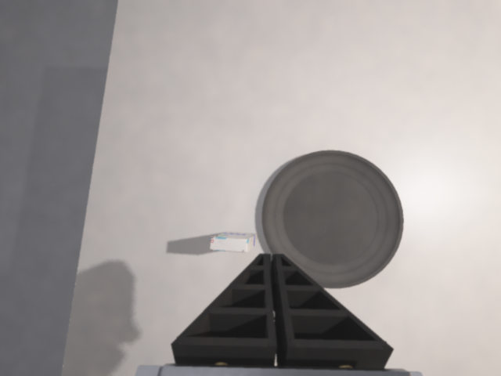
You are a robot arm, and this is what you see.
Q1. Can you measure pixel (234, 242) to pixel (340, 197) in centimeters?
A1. 12.3

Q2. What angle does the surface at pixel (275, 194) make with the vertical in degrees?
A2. 64

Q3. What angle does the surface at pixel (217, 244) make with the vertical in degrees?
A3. 90

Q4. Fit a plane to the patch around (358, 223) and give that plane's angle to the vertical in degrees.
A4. 90

